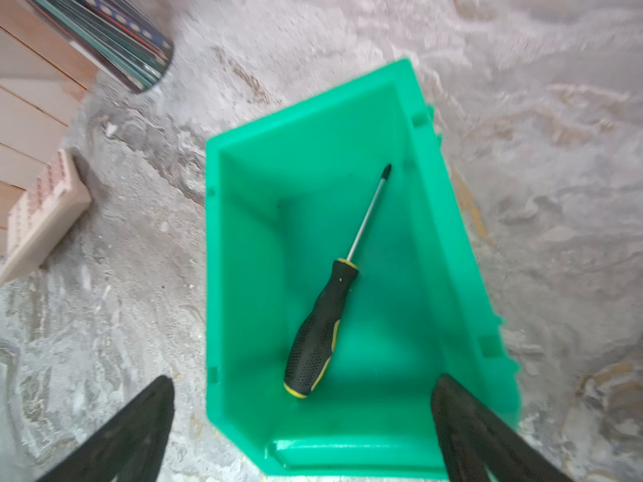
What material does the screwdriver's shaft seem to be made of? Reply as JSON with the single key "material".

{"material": "metal"}

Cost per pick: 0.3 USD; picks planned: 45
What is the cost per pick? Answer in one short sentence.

The cost per pick is 0.3 USD.

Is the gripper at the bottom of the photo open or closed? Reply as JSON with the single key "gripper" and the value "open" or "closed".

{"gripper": "open"}

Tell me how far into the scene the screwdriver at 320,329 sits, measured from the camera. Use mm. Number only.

171

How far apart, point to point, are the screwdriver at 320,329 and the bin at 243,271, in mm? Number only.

59

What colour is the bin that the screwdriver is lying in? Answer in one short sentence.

The bin is green.

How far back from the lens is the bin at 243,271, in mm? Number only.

160

